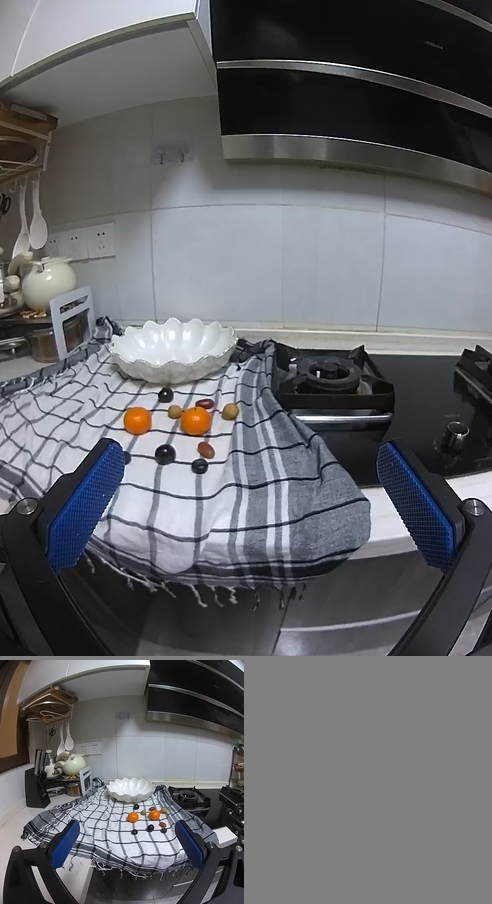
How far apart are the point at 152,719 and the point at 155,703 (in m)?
0.109

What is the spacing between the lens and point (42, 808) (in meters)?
0.545

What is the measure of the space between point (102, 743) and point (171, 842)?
70.9cm

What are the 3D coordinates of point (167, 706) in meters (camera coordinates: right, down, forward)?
(0.258, -0.442, 0.525)

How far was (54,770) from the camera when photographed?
0.667m

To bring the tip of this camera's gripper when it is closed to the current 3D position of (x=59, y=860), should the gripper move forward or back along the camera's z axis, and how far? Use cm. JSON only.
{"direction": "back", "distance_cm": 6.2}

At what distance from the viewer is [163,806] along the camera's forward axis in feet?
1.719

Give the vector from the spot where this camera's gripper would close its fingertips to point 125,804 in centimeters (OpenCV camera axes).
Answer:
(1.5, 7.7, 46.1)

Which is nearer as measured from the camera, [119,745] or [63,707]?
[63,707]

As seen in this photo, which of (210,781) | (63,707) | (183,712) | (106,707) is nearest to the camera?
(63,707)

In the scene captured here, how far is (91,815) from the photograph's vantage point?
497 mm

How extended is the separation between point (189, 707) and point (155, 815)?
0.652m

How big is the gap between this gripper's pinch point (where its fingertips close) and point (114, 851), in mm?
240

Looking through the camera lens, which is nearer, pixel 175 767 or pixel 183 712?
pixel 183 712

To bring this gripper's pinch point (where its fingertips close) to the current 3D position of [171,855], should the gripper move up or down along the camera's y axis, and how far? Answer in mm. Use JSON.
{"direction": "down", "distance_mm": 180}

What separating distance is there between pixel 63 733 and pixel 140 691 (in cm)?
57.1

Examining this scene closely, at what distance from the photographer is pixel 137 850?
0.302 metres

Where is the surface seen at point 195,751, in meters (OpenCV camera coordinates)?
(0.542, -0.235, 0.712)

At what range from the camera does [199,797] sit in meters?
0.521

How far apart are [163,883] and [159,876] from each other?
0.094 meters

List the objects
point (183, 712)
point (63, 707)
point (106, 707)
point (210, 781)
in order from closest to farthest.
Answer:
point (63, 707)
point (183, 712)
point (106, 707)
point (210, 781)

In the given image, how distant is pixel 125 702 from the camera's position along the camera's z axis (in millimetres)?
653

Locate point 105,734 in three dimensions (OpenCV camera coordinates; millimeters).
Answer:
(-113, -323, 740)

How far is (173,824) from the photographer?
1.278 ft

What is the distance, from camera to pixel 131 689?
52.9 cm

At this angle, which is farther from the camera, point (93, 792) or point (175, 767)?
point (175, 767)

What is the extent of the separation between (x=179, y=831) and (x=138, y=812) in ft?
1.408
